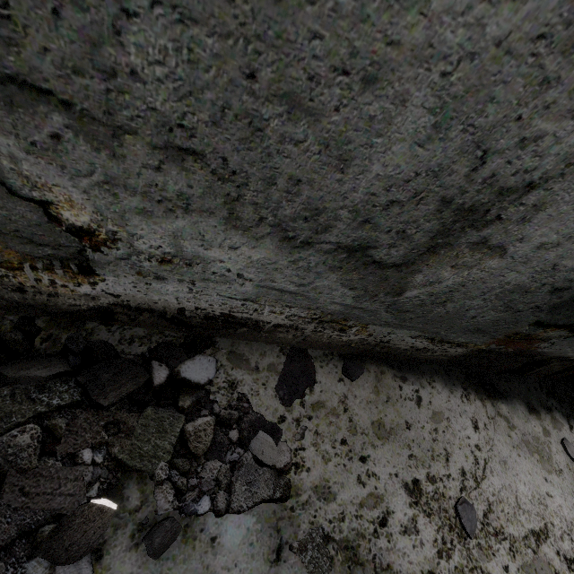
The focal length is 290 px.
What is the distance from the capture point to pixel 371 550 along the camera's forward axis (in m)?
1.54

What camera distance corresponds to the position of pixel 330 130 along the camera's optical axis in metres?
0.87

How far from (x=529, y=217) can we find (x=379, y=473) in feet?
5.34

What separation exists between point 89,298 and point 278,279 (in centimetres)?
100

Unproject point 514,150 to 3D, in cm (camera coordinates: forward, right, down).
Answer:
(94, 75, -45)

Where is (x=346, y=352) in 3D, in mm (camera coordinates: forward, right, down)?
(2207, 459, 500)

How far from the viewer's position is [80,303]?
154 cm

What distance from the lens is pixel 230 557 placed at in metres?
1.33

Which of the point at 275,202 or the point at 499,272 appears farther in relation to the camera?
the point at 499,272

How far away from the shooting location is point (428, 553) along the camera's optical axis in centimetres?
163

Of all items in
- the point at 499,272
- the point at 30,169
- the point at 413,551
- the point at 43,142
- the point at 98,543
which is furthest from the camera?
the point at 413,551

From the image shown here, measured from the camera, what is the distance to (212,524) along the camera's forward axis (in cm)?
137

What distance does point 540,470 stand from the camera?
2.24 m

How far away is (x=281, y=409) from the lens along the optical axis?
180 centimetres

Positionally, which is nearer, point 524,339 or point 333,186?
point 333,186

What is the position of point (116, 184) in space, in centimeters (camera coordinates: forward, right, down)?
(99, -59, -35)

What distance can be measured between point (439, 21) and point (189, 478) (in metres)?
1.94

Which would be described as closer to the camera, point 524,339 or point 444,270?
point 444,270

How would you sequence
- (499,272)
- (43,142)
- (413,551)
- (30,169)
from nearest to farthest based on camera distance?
1. (43,142)
2. (30,169)
3. (499,272)
4. (413,551)

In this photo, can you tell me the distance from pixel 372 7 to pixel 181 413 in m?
1.80

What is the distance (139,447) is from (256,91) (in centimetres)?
158

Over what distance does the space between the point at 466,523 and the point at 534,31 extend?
7.88 ft

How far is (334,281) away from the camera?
1.48 m
